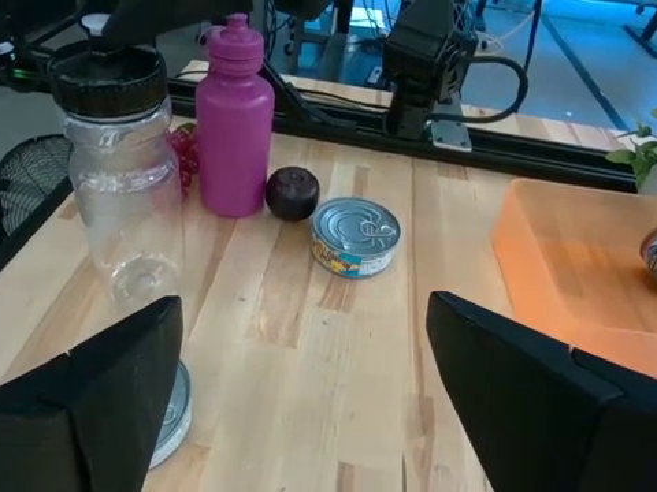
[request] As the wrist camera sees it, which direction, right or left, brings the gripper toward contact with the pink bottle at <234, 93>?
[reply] left
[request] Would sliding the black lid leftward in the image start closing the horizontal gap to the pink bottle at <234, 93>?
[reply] no
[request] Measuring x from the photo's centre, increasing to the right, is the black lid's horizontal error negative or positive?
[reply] negative
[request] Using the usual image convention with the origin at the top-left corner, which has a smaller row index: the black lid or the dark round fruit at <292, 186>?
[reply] the black lid
